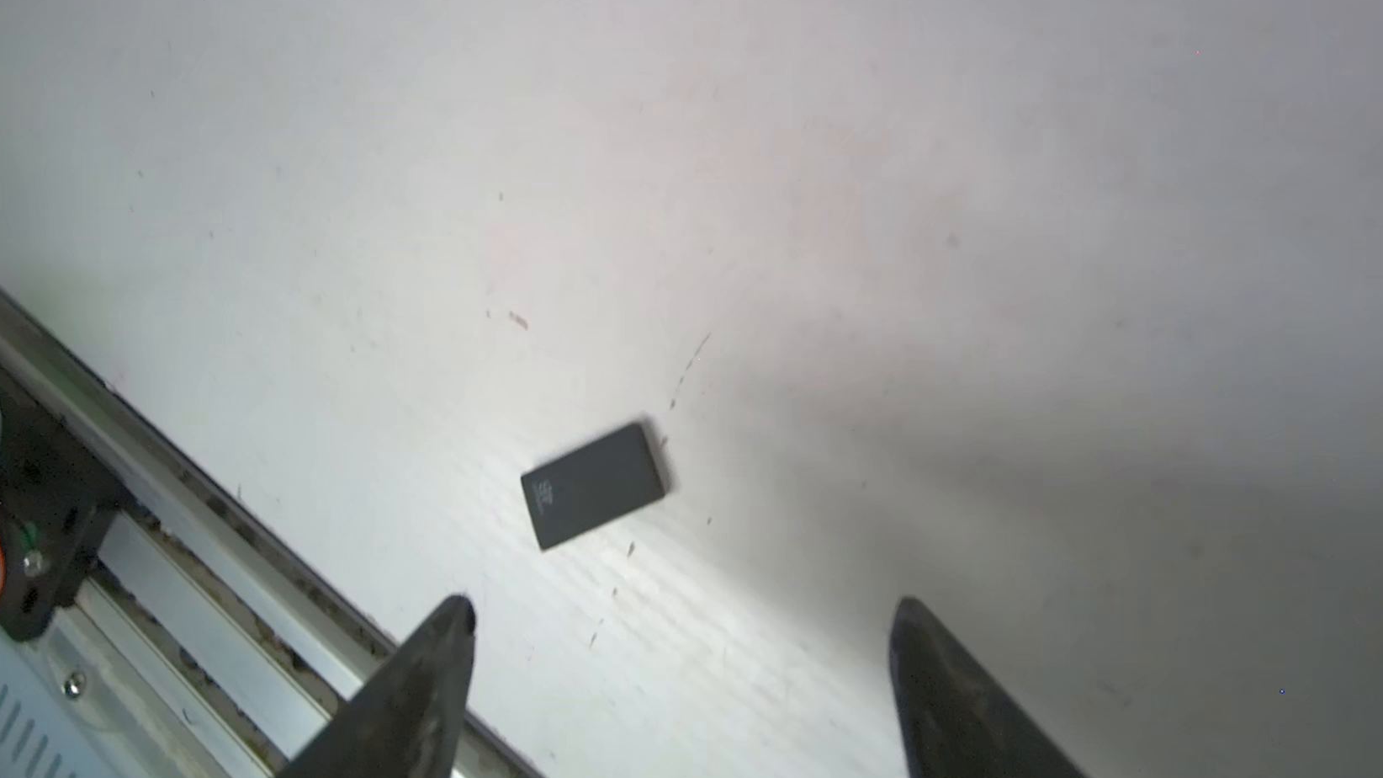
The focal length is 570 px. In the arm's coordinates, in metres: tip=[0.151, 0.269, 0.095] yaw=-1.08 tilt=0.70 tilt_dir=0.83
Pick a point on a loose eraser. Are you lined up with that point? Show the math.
Loose eraser: pixel (596, 485)
Where the gripper would land if lowered vertically: (751, 535)
Error right in the image ≈ -0.050 m
Error up in the image ≈ 0.013 m
Image right, in the arm's axes = (cos(yaw), sin(yaw)) = (cos(-1.08), sin(-1.08)) = (0.471, -0.882)
Image up, in the arm's axes = (-sin(yaw), cos(yaw)) = (0.882, 0.471)
Move = error right × image right + error up × image up = -0.050 × (0.471, -0.882) + 0.013 × (0.882, 0.471) = (-0.012, 0.050) m
Goal = tip + move = (0.151, 0.269) + (-0.012, 0.050) = (0.139, 0.319) m
Distance to move = √((-0.012)² + 0.050²) = 0.051 m
Lined up (within 0.02 m)? 0.051 ≥ 0.02, so no
